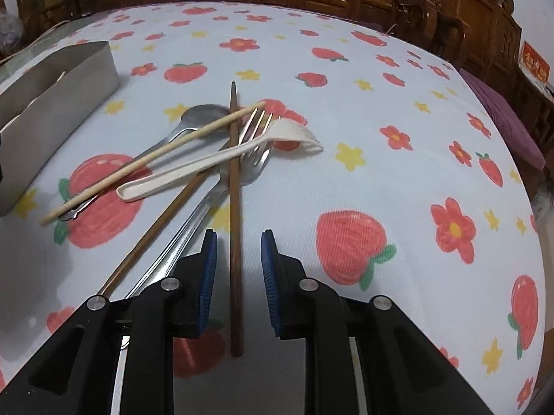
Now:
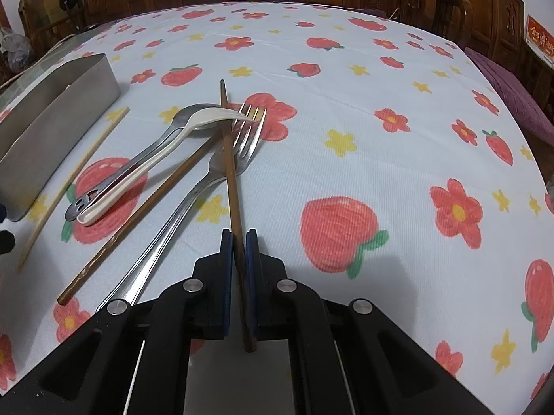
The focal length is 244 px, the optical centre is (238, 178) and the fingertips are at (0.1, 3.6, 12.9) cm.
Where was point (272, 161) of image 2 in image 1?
[285, 170]
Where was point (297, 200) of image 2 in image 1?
[311, 212]
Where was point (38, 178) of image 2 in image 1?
[27, 170]
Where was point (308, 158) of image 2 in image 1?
[320, 170]
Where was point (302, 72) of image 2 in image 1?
[310, 82]
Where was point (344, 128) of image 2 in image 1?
[353, 142]
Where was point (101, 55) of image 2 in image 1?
[102, 43]
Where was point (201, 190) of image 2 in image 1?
[215, 197]
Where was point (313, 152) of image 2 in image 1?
[325, 164]
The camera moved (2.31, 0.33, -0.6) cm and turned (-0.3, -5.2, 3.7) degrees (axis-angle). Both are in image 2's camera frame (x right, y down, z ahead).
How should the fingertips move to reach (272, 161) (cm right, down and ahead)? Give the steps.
In image 1: (285, 170)
Lens distortion: small
Corrected for the turn = (285, 170) rotated by (0.3, 5.2, -3.7) degrees = (308, 165)
Disparity in x = 308 - 272 = 36 px
Pixels from centre = 308 - 238 = 70 px
Depth = (focal length * move right - pixels from centre * move ahead) / disparity = (244 * 2.31 - 70 * (-0.6)) / 36 = (563.64 - (-42)) / 36 = 605.64 / 36 = 16.8 cm
Right of the camera = (x - centre x) * depth / focal length = (272 - 238) * 16.8 / 244 = 2.3 cm
Down from the camera = (y - centre y) * depth / focal length = (161 - 178) * 16.8 / 244 = -1.2 cm
Offset = (right, down, depth) - fingertips = (2.3, -1.2, 16.8) - (0.1, 3.6, 12.9) = (2.2, -4.8, 3.9) cm
Between the fingers? no
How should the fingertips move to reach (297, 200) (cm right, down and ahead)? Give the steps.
In image 1: (311, 212)
Lens distortion: small
Corrected for the turn = (311, 212) rotated by (0.3, 5.2, -3.7) degrees = (338, 206)
Disparity in x = 338 - 297 = 41 px
Pixels from centre = 338 - 238 = 100 px
Depth = (focal length * move right - pixels from centre * move ahead) / disparity = (244 * 2.31 - 100 * (-0.6)) / 41 = (563.64 - (-60)) / 41 = 623.64 / 41 = 15.2 cm
Right of the camera = (x - centre x) * depth / focal length = (297 - 238) * 15.2 / 244 = 3.7 cm
Down from the camera = (y - centre y) * depth / focal length = (200 - 178) * 15.2 / 244 = 1.4 cm
Offset = (right, down, depth) - fingertips = (3.7, 1.4, 15.2) - (0.1, 3.6, 12.9) = (3.6, -2.2, 2.3) cm
Between the fingers? no
